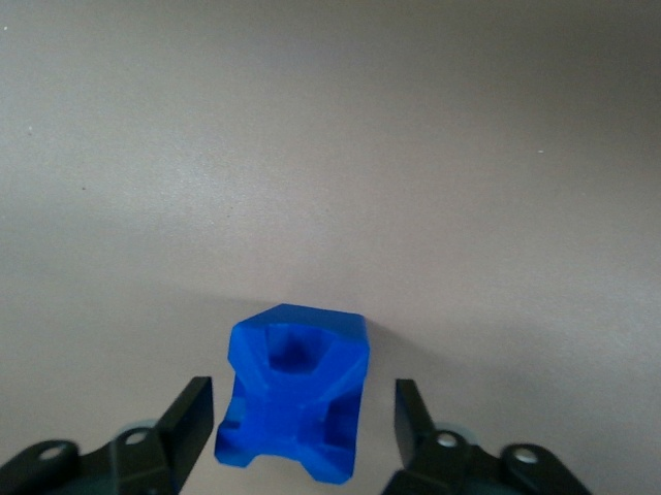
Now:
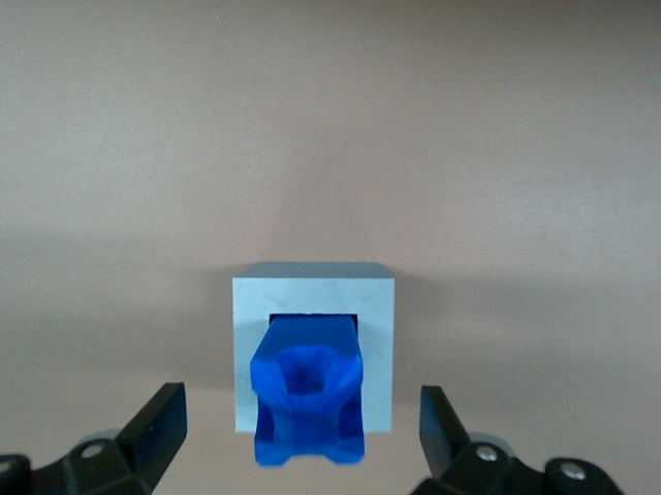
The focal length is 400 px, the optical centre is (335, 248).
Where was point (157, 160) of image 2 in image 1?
[430, 333]
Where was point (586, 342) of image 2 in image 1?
out of view
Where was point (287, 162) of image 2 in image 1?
[623, 374]
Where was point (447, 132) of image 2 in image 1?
out of view
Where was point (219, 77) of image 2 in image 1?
[544, 234]
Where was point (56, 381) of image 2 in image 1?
out of view
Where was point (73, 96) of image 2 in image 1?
[332, 222]
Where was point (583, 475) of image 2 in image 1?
on the gripper
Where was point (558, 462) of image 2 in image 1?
on the gripper
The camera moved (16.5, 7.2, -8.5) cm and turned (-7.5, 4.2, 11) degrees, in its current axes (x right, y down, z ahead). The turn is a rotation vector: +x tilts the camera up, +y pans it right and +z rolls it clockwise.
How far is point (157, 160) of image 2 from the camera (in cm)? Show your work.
In image 1: (430, 333)
Lens distortion: small
With the camera's turn undone = (430, 333) rotated by (7.5, -4.2, -11) degrees = (407, 263)
Shift in x = 407 − 157 = 250 px
Pixels from centre = 407 − 335 = 72 px
Depth = (focal length × move right − pixels from centre × move ahead) ÷ shift = (400 × 16.5 − 72 × (-8.5)) ÷ 250 = (6600 − (-612)) ÷ 250 = 7212 ÷ 250 = 28.8 cm
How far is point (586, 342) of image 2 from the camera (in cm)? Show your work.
In image 1: out of view, so can't triangulate
Estimated depth ≈ 30.8 cm
